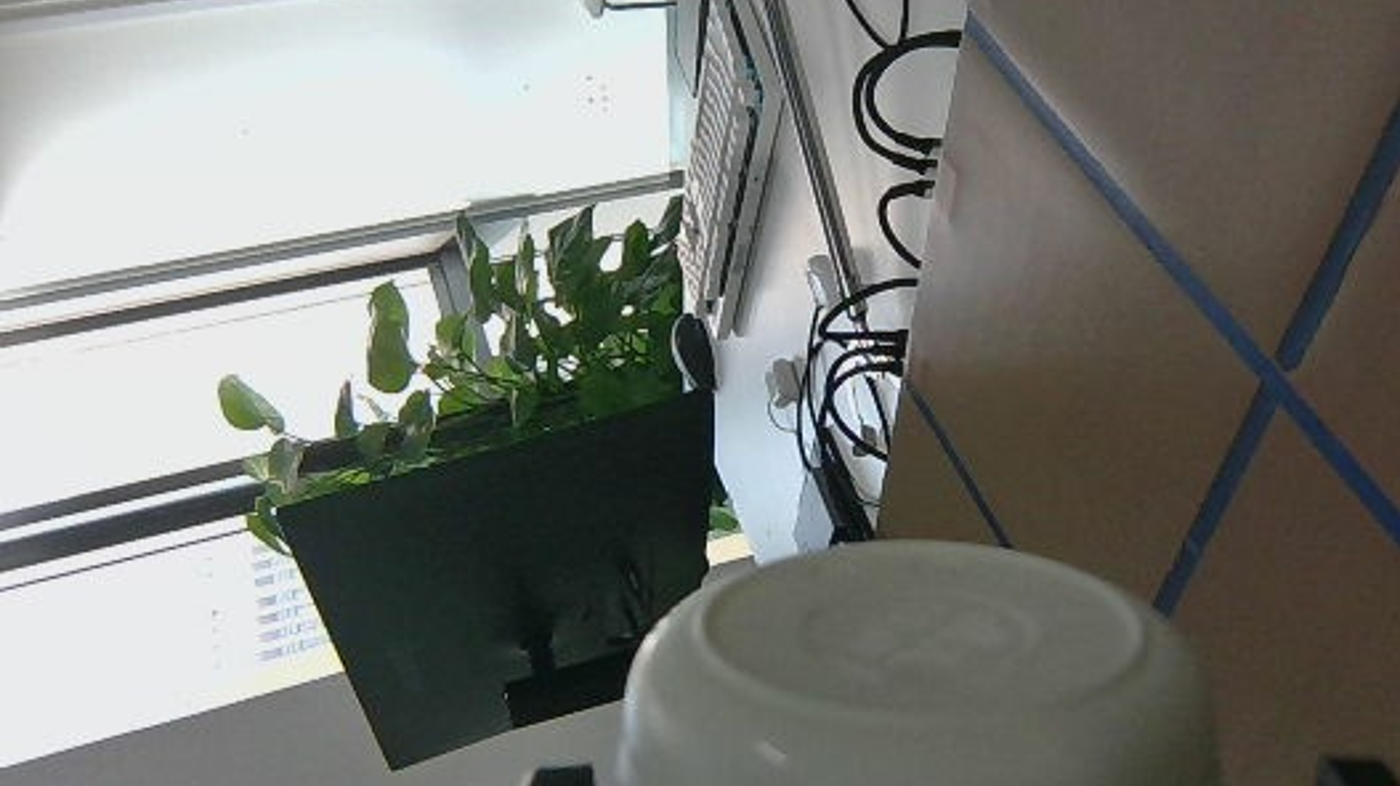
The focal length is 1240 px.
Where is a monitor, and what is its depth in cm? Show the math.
Pixel: (492, 617)
Endpoints: (332, 639), (706, 534)
Apparent size = √((706 − 332)² + (639 − 534)²) = 388 px
Physical size ≈ 30.6 cm
Depth = focal length × physical size / apparent size = 1240 × 30.6 / 388 = 97.8 cm
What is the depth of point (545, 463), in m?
0.911
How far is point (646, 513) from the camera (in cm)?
101.4
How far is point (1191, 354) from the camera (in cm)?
46.5
